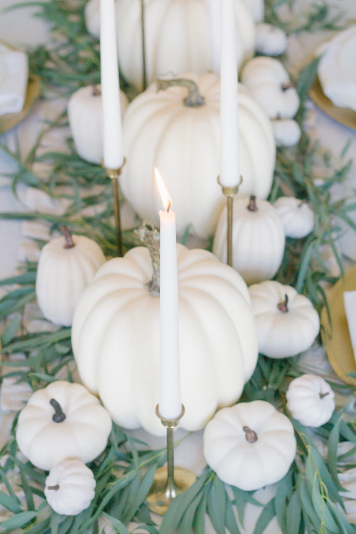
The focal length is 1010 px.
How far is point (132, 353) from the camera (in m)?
1.240
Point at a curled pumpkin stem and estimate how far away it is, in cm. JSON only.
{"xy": [154, 252], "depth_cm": 116.3}
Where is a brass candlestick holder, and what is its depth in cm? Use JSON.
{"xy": [168, 473], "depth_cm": 121.8}
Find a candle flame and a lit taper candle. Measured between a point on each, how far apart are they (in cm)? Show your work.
Candle flame: pixel (162, 191), depth ≈ 100.7 cm
Lit taper candle: pixel (169, 313), depth ≈ 104.5 cm
Gap across the image ≈ 12.3 cm
Depth gap = 104.5 - 100.7 = 3.8 cm
Total distance = √(gap across the image² + depth gap²) = √(12.3² + 3.8²) = 12.9 cm
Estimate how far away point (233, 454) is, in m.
1.210
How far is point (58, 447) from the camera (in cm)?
123.0
